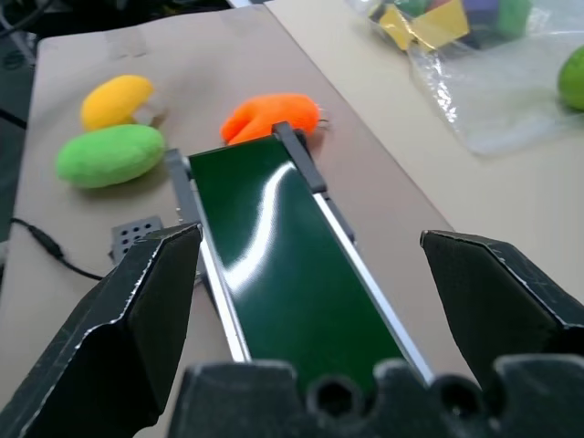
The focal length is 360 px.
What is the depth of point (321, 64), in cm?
52.8
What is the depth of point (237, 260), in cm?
23.6
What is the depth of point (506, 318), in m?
0.068
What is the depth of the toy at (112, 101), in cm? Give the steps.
Actual size ~ 7.9 cm
Opposite edges: (83, 105), (154, 97)
Size in the image = sqrt((154 - 83)**2 + (105 - 97)**2) = 71 px
Depth = focal length * actual size / size in the image = 360 * 7.9 / 71 = 40.1 cm
